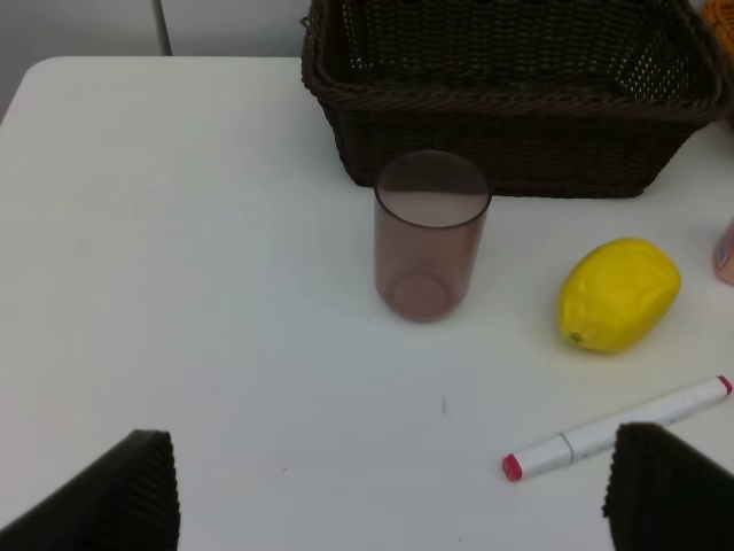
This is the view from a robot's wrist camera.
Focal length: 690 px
the cup near (x=428, y=235) left-right relation to gripper: Right.
distance camera to the cup near (x=428, y=235): 383 millimetres.
